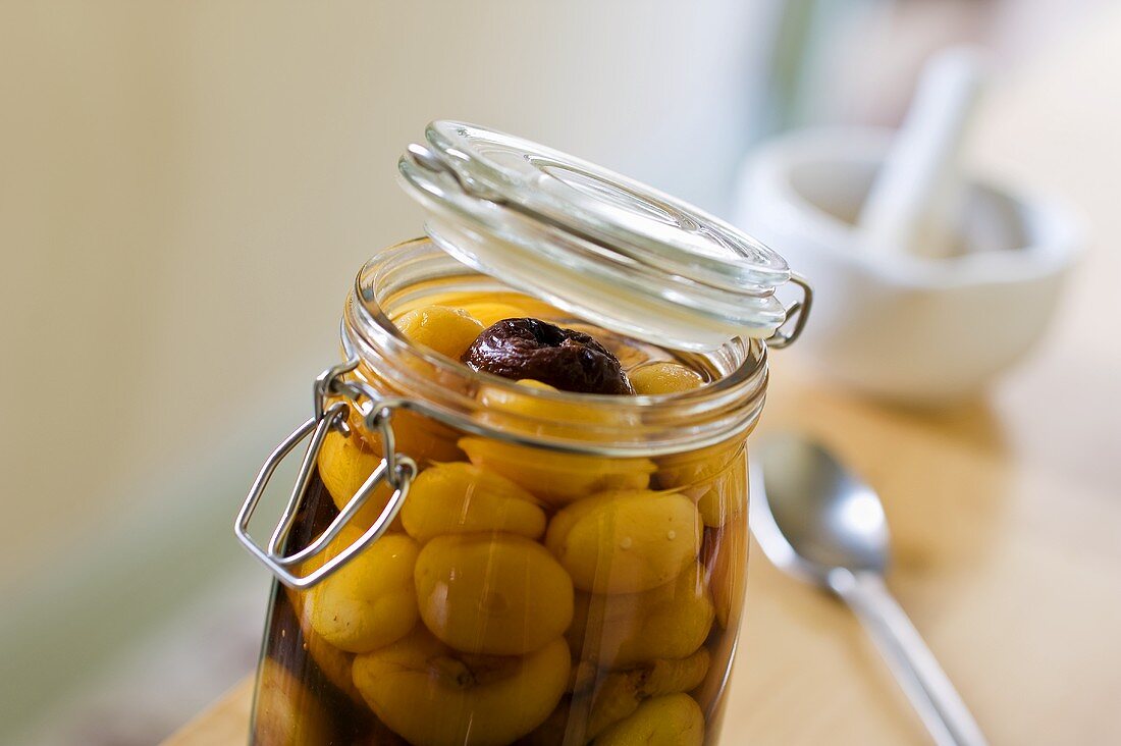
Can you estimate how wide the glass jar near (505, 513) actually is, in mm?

About 97 mm, judging by the image.

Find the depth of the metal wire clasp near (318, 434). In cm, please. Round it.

Estimated at 37 cm.

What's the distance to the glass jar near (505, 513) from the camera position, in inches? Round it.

Looks like 14 in.

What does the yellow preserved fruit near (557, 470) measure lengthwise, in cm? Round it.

Roughly 4 cm at its longest.

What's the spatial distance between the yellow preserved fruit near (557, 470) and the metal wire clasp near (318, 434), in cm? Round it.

They're about 5 cm apart.

